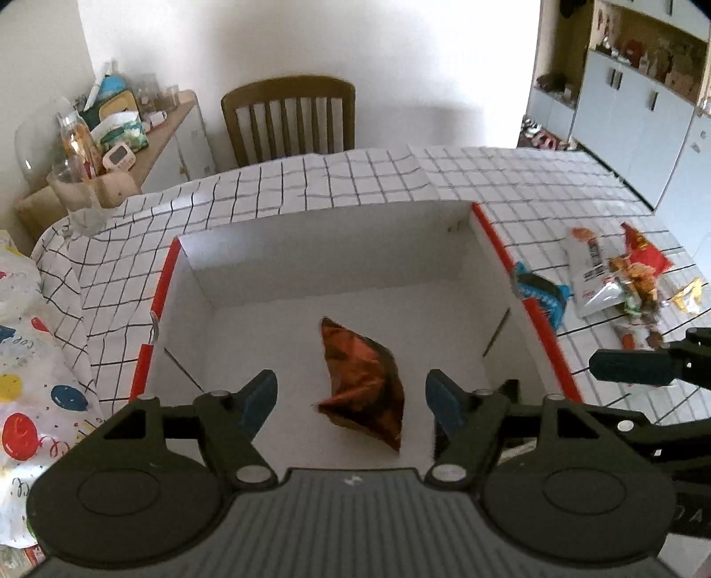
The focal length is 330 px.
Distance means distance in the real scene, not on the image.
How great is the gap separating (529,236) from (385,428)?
0.33 metres

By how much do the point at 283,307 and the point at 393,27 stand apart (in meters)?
1.05

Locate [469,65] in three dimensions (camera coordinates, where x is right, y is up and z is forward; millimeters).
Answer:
(440, 855, 959)

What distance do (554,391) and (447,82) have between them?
121.7 cm

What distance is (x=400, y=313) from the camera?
331 mm

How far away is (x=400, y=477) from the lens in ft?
0.18

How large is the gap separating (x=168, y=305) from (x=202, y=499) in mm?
223

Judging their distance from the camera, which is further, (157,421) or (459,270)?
(459,270)

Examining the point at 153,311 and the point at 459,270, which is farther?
the point at 459,270

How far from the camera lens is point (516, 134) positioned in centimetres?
122.0

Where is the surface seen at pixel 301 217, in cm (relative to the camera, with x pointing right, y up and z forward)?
(-4.3, 6.7, 27.8)

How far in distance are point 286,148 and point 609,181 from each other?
3.325ft

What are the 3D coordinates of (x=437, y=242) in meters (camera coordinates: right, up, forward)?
(0.083, 0.051, 0.309)

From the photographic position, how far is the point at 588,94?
167.0 centimetres

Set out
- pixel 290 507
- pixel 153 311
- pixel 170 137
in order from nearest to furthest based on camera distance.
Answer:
pixel 290 507 → pixel 153 311 → pixel 170 137

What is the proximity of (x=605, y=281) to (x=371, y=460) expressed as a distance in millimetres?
316

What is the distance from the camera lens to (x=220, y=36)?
0.76 m

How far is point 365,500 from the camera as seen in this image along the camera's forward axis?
0.05m

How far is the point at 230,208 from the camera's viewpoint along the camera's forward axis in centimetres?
46.2

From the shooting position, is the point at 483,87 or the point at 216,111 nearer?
the point at 216,111

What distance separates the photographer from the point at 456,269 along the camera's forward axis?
338 mm

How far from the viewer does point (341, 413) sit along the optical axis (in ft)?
0.70

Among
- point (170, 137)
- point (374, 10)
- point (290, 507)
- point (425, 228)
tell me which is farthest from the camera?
point (374, 10)
